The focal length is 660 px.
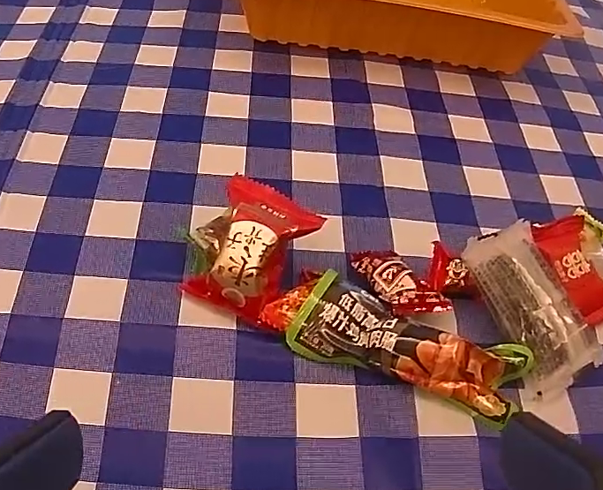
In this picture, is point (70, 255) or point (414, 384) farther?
point (70, 255)

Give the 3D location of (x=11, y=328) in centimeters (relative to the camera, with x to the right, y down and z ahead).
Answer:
(-14.2, 4.1, 29.9)

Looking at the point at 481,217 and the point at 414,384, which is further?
the point at 481,217

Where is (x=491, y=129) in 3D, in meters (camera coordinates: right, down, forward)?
(0.136, -0.083, 0.455)

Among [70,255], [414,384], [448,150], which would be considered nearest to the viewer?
[414,384]

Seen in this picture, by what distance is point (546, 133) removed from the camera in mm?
463

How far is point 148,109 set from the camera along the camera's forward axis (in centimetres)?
42.1

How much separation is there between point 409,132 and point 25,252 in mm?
258

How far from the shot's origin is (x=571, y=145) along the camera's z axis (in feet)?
1.503

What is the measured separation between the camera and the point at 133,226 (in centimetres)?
35.3

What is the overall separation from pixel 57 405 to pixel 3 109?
0.739ft

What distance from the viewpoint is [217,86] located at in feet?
1.461

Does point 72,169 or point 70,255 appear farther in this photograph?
point 72,169

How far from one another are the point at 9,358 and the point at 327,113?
0.261m

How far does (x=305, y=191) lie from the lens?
1.273ft

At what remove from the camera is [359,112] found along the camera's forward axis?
1.459 ft

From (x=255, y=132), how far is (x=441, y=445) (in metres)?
0.230

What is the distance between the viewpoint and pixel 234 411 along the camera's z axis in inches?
11.35

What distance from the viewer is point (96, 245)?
341mm

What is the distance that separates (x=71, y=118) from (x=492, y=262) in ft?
0.903

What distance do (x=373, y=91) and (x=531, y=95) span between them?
0.134 meters

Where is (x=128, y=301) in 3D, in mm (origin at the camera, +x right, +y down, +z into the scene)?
(-86, 28, 321)

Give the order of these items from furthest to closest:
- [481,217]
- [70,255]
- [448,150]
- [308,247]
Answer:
[448,150] → [481,217] → [308,247] → [70,255]
